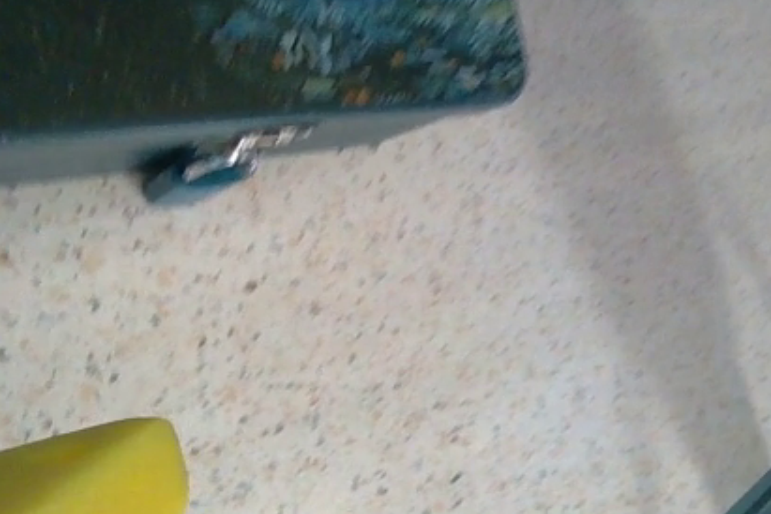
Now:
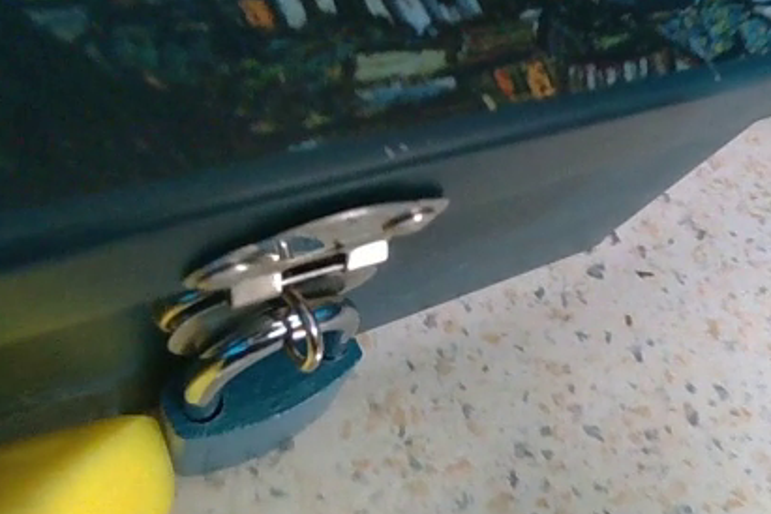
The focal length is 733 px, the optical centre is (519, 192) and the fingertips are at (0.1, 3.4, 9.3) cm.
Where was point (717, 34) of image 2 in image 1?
[435, 88]
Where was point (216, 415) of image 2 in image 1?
[194, 181]
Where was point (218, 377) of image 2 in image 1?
[201, 169]
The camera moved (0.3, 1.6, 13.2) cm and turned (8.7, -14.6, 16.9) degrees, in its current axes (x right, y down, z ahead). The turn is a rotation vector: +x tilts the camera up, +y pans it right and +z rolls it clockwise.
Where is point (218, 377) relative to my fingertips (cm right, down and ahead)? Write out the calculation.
In image 1: (201, 169)
Lens distortion: small
With the camera's turn undone = (201, 169) rotated by (-8.7, 14.6, -16.9) degrees = (422, 339)
Parallax in x = 422 − 218 = 204 px
Pixels from centre = 422 − 519 = -97 px
Depth = (focal length × move right − pixels from centre × move ahead) ÷ parallax = (733 × 0.3 − (-97) × 13.2) ÷ 204 = (219.9 − (-1280.4)) ÷ 204 = 1500.3 ÷ 204 = 7.4 cm
Right of the camera = (x − centre x) × depth ÷ focal length = (218 − 519) × 7.4 ÷ 733 = -3.0 cm
Down from the camera = (y − centre y) × depth ÷ focal length = (377 − 192) × 7.4 ÷ 733 = 1.9 cm
From the fingertips = (right, down, depth) − fingertips = (-3.0, 1.9, 7.4) − (0.1, 3.4, 9.3) = (-3.1, -1.5, -1.9) cm
Between the fingers? no
